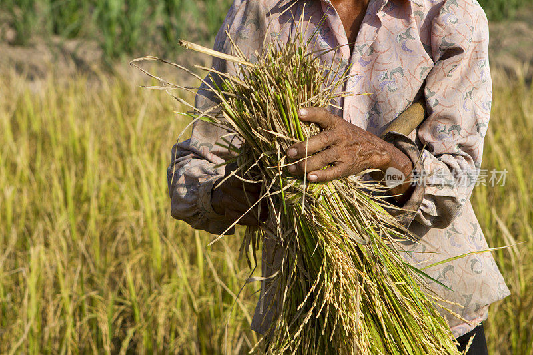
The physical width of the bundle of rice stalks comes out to 8.8 inches.
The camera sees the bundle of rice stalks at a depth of 47.0 inches.
